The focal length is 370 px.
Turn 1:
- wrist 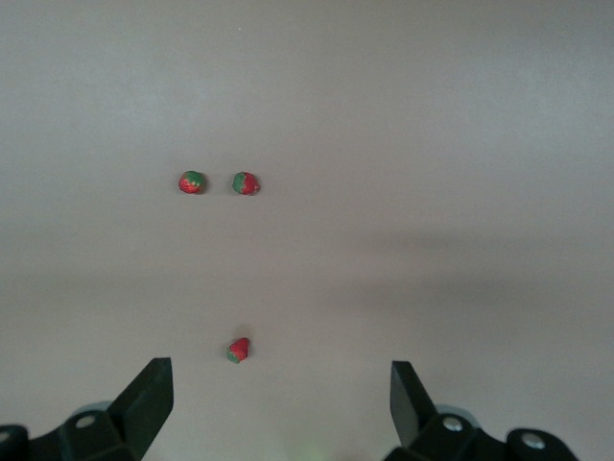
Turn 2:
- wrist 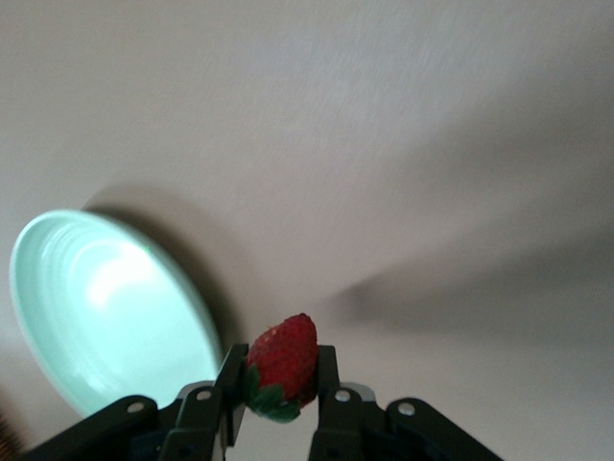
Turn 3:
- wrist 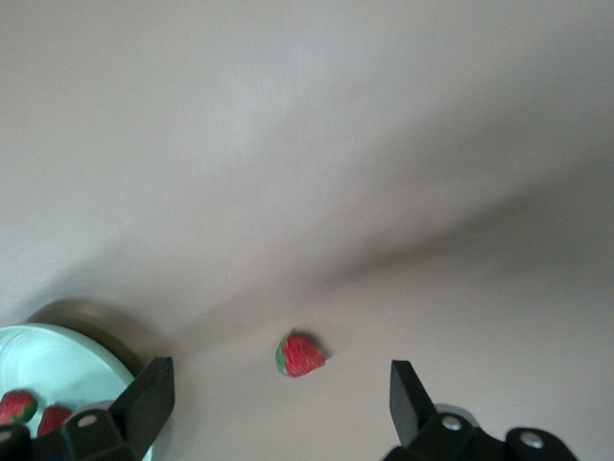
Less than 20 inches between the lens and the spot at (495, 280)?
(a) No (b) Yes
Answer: b
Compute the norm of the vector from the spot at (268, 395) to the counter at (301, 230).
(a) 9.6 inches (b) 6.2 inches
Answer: b
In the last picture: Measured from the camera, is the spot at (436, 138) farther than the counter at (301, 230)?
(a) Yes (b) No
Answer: b
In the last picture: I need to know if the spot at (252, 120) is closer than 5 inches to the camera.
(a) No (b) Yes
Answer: a
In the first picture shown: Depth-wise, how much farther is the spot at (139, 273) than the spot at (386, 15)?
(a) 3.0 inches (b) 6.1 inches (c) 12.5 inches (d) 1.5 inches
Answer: a
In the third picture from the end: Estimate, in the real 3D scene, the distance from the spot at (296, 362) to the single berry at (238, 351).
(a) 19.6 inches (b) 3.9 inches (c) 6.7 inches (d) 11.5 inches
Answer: b
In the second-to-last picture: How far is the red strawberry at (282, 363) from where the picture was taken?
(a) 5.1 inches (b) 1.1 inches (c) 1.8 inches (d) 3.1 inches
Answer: a
